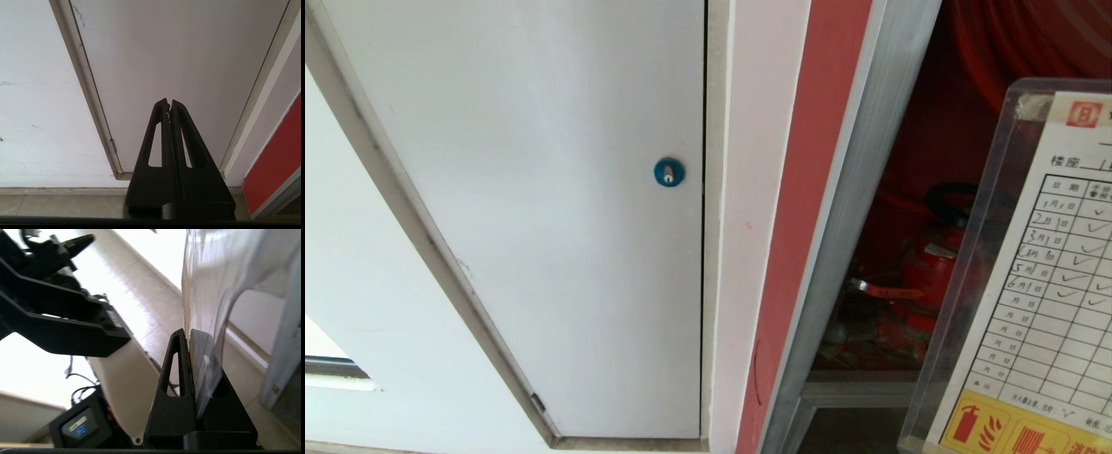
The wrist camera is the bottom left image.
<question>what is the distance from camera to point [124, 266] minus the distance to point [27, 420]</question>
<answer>1040mm</answer>
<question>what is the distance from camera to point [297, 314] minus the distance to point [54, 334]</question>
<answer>103mm</answer>
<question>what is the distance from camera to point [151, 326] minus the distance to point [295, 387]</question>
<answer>1227mm</answer>
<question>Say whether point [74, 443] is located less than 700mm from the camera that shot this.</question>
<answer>yes</answer>
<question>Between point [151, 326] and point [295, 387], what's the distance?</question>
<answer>1312mm</answer>
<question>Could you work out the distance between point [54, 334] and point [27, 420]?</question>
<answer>1333mm</answer>
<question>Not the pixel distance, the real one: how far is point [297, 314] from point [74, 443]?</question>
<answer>510mm</answer>
